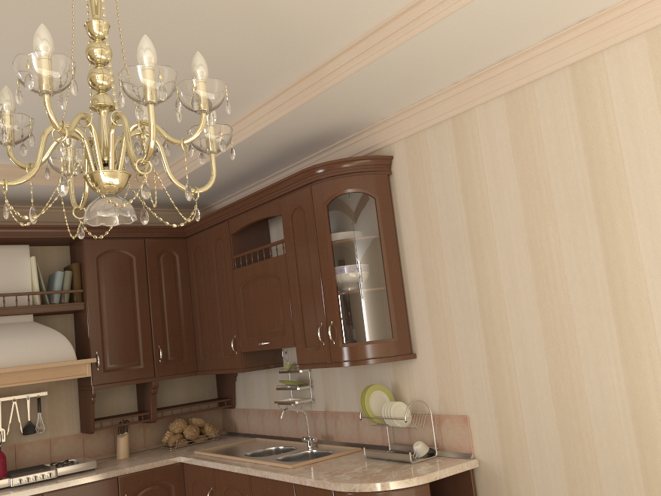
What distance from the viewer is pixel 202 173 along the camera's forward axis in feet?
13.2

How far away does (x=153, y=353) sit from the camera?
4367mm

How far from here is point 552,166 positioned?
105 inches

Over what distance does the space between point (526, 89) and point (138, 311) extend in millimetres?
2823

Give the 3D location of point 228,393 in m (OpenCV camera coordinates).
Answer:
(-0.73, 1.04, 4.78)

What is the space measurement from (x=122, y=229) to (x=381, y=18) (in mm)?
2533

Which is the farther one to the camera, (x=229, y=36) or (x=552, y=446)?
(x=552, y=446)

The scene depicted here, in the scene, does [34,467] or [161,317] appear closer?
[34,467]

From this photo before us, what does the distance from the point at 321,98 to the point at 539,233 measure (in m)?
1.12

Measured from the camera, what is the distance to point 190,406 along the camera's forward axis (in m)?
4.54

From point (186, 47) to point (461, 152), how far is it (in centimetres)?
129

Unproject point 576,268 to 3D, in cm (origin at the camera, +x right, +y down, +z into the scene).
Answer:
(95, 8, 259)

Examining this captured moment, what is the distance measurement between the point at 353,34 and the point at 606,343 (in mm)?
1524

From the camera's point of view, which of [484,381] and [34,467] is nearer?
[484,381]

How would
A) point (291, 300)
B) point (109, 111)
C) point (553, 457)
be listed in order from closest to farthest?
point (109, 111) → point (553, 457) → point (291, 300)

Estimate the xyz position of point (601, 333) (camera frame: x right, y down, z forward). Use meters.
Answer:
(1.01, 0.32, 2.51)

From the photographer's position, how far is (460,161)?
9.98ft

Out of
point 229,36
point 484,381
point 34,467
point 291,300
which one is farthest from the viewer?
point 34,467

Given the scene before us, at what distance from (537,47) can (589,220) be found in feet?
2.39

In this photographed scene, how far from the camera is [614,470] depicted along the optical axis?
2479 millimetres

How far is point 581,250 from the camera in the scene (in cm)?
257

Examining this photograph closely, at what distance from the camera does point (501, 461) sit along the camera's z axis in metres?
2.89

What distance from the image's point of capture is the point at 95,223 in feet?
4.30
